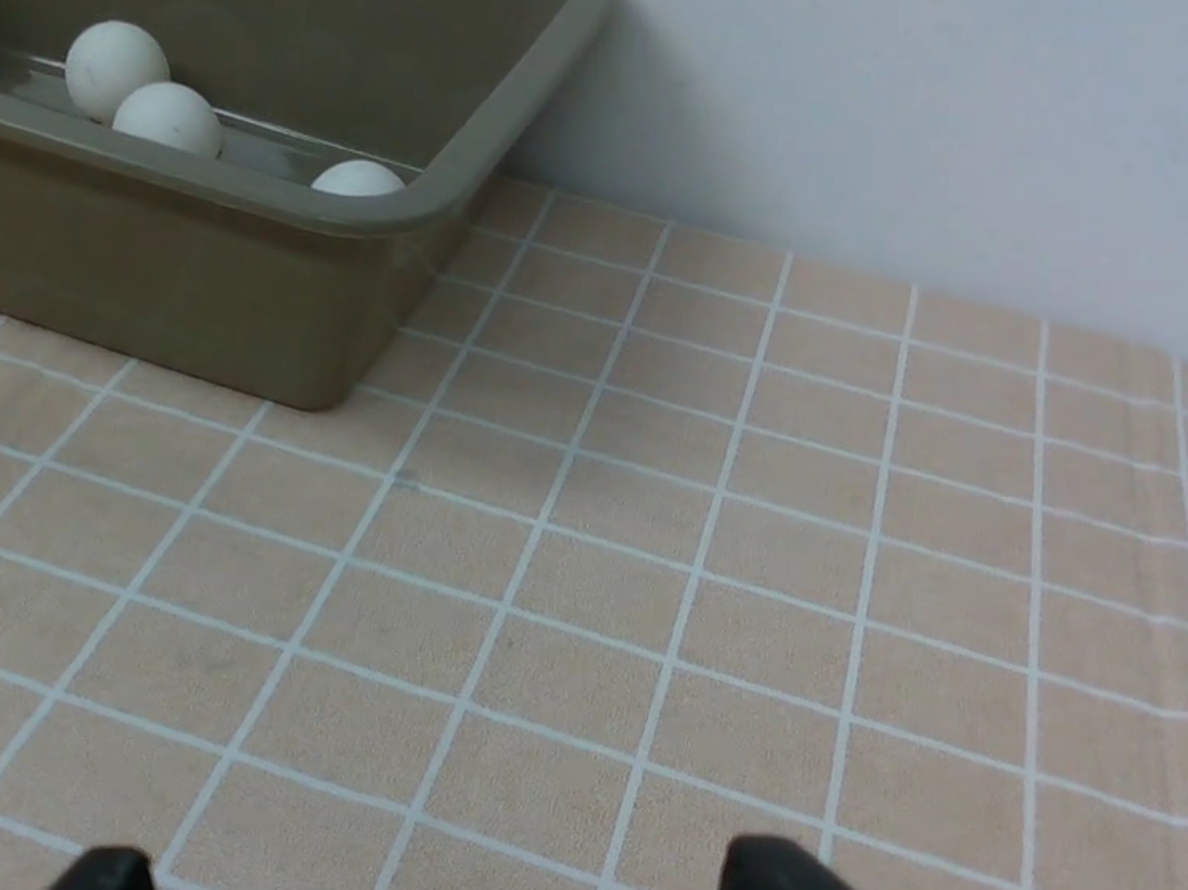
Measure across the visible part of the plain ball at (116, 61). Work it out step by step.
Real size ~ 3.8 cm
Edge pixels: (70, 93), (152, 37)
Size in the image = sqrt((152 - 70)**2 + (93 - 37)**2) = 99 px
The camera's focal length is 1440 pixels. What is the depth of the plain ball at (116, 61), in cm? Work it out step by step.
Distance = focal length * real size / size in the image = 1440 * 3.8 / 99 = 55.3 cm
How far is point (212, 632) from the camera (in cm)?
38.5
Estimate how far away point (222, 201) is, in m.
0.382
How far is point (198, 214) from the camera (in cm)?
39.9
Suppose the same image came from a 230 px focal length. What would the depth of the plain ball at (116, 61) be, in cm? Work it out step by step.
Distance = focal length * real size / size in the image = 230 * 3.8 / 99 = 8.8 cm
